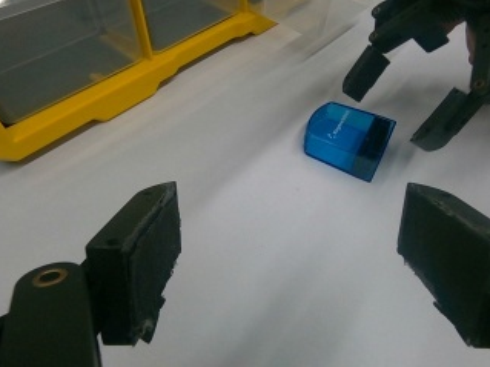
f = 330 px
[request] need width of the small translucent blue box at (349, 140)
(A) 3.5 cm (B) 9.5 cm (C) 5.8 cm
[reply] (C) 5.8 cm
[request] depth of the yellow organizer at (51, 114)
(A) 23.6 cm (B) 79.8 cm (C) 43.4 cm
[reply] (A) 23.6 cm
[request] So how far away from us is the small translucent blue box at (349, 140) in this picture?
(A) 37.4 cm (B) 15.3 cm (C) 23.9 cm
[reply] (C) 23.9 cm
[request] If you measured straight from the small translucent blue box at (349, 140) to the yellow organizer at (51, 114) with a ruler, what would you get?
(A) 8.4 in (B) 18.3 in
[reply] (A) 8.4 in
